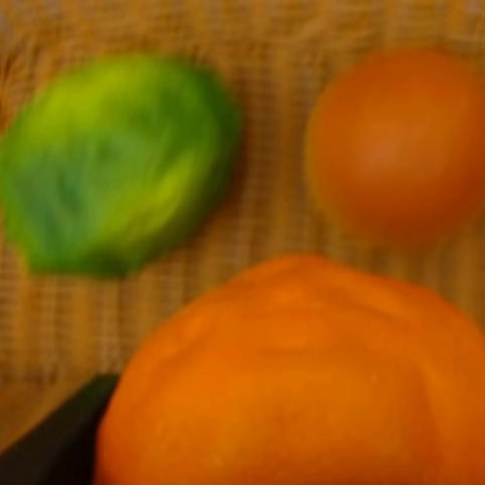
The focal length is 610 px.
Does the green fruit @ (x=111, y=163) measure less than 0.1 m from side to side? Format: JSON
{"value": true}
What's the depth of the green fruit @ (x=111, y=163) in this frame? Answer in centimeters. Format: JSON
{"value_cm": 17.5}
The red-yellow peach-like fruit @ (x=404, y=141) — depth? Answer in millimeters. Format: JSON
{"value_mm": 177}
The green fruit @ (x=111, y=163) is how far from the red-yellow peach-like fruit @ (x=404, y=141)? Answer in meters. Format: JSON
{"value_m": 0.084}
